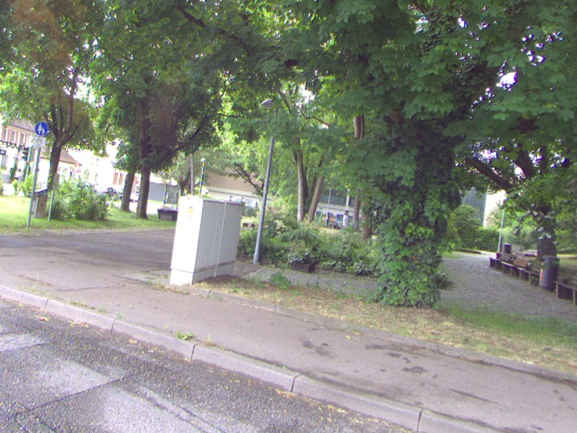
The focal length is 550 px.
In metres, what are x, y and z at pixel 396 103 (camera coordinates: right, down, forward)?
(1.41, -1.45, 7.47)

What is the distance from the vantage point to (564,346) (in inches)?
319

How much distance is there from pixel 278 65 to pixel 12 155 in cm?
5877

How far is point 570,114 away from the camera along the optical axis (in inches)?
239

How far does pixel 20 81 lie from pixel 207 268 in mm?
20437

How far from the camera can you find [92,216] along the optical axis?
69.6ft

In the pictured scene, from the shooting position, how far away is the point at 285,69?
8125 millimetres

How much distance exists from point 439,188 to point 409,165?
729 mm

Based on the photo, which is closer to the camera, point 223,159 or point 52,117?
point 52,117

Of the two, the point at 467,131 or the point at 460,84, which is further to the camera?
the point at 460,84

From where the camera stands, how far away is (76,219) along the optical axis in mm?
19519

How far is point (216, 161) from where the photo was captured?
53.7 m

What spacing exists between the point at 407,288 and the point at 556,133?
3215 millimetres

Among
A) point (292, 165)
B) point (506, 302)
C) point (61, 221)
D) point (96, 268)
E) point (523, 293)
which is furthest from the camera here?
point (292, 165)

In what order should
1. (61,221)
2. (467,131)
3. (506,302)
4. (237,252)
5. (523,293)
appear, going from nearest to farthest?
1. (467,131)
2. (237,252)
3. (506,302)
4. (523,293)
5. (61,221)

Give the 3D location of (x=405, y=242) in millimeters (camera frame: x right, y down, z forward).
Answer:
(1728, 367, 8565)

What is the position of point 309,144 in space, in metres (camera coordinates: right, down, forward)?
(0.28, -0.98, 7.79)

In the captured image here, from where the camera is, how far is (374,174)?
8.02m

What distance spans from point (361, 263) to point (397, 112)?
8210 mm

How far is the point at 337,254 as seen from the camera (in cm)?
1604

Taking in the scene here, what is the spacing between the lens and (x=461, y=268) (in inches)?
932

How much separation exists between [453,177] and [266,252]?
7118 millimetres

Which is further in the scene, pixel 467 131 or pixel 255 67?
pixel 255 67
